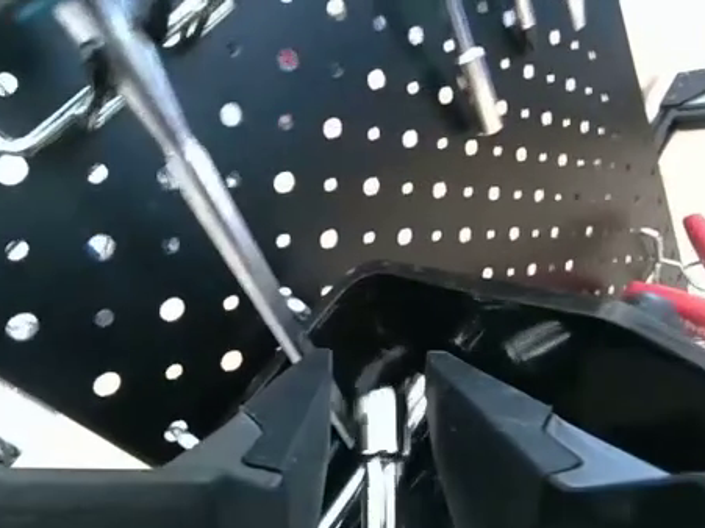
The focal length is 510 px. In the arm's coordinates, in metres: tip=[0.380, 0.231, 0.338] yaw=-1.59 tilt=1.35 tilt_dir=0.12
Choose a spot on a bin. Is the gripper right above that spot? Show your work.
Bin: pixel (613, 389)
Spot straight below the gripper: (402, 401)
Offset right in the picture ≈ 0.041 m
Offset up in the picture ≈ -0.002 m
Picture right, in the arm's axes = (cos(yaw), sin(yaw)) = (cos(-1.59), sin(-1.59)) = (-0.019, -1.000)
Picture up, in the arm's axes = (-sin(yaw), cos(yaw)) = (1.000, -0.019)
Move = offset right × picture right + offset up × picture up = 0.041 × (-0.019, -1.000) + (-0.002) × (1.000, -0.019) = (-0.003, -0.041) m
Target = tip + move = (0.380, 0.231) + (-0.003, -0.041) = (0.377, 0.190) m
Length of the move = √((-0.003)² + (-0.041)²) = 0.041 m
Lined up (within 0.02 m)? 0.041 ≥ 0.02, so no
